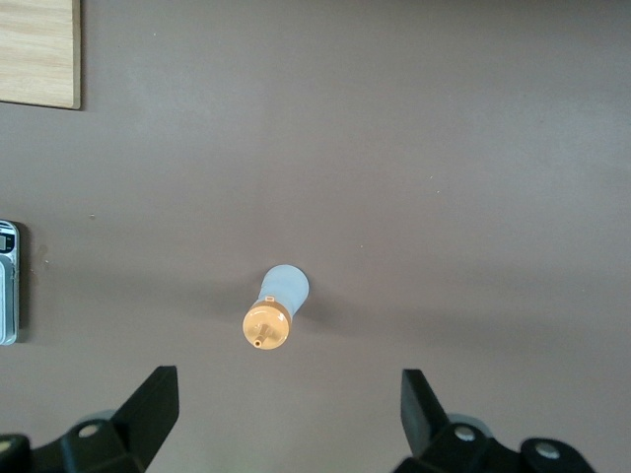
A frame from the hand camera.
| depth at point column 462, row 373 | 59 cm. |
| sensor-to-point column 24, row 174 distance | 58 cm. |
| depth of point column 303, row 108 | 54 cm. |
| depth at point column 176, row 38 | 53 cm. |
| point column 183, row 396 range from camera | 63 cm. |
